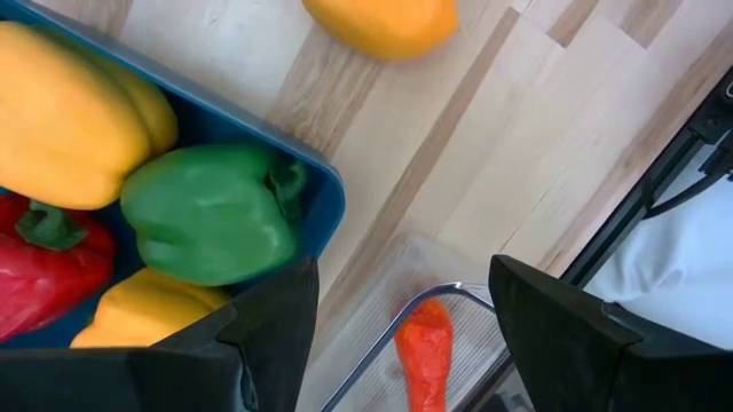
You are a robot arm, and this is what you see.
For alignment with the blue tray seen at (326, 212), would you move the gripper left or right? Answer: left
How much more must the gripper move forward for its fingers to be level with the blue tray seen at (326, 212)? Answer: approx. 7.9 cm
